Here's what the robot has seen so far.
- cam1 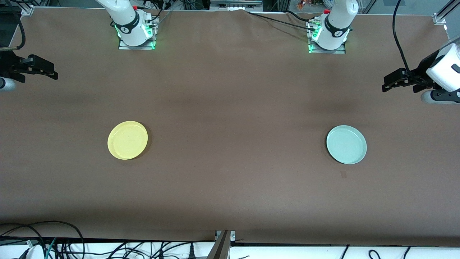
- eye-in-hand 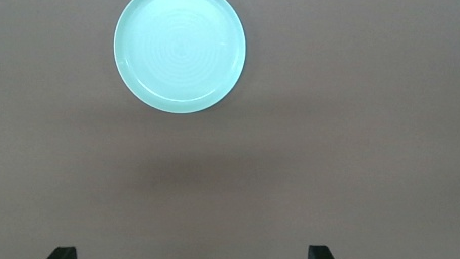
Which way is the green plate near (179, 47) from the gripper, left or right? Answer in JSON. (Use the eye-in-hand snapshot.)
{"result": "left"}
